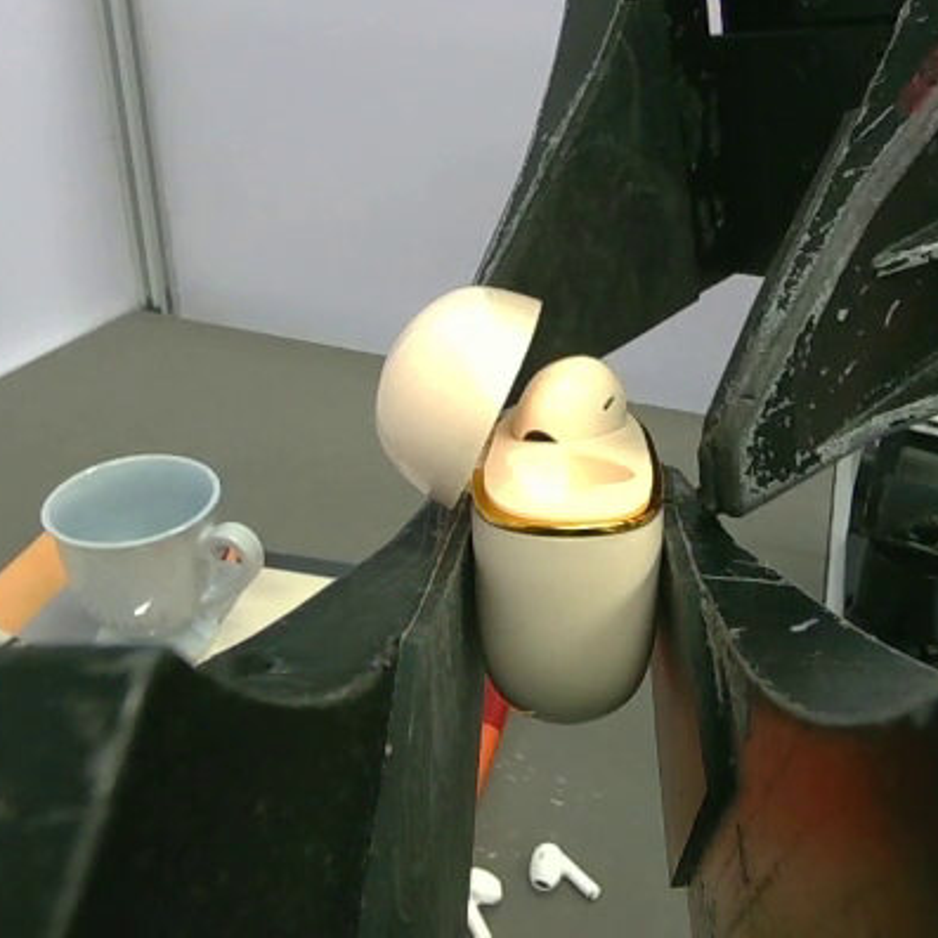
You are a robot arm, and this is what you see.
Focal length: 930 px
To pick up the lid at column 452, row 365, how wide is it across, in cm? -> About 1.4 centimetres
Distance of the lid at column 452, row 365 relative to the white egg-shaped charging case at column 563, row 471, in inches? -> About 0.8 inches
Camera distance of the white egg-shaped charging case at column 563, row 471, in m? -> About 0.110 metres
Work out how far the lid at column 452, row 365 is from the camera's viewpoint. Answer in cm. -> About 10.2 centimetres
